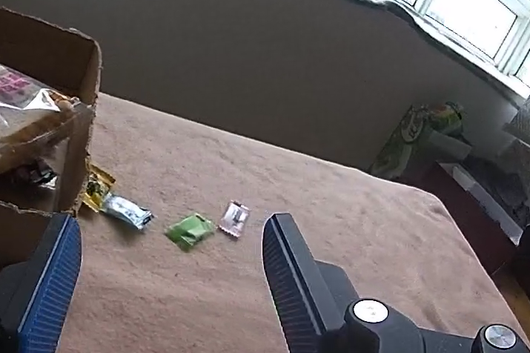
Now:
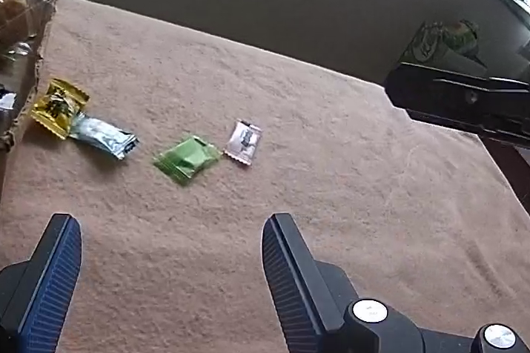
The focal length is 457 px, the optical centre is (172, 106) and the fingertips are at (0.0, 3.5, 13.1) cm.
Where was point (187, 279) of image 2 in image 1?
[188, 318]
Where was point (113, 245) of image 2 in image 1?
[135, 291]
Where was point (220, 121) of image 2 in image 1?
[217, 202]
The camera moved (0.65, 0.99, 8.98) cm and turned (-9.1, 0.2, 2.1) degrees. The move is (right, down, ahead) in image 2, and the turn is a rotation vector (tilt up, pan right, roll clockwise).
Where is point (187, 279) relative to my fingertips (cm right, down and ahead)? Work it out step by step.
Match in image 1: (188, 318)
Lens distortion: too large to triangulate
Depth ≈ 22.0 cm
Right of the camera ≈ 0.7 cm
Down from the camera ≈ 8.7 cm
From the fingertips = (right, down, depth) − fingertips = (0.7, 8.7, 22.0) − (0.0, 3.5, 13.1) = (0.7, 5.2, 8.9) cm
Between the fingers? no
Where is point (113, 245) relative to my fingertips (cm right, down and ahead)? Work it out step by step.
Match in image 1: (135, 291)
Lens distortion: too large to triangulate
Depth ≈ 22.0 cm
Right of the camera ≈ -2.9 cm
Down from the camera ≈ 7.0 cm
From the fingertips = (right, down, depth) − fingertips = (-2.9, 7.0, 22.0) − (0.0, 3.5, 13.1) = (-2.9, 3.5, 8.9) cm
Between the fingers? no
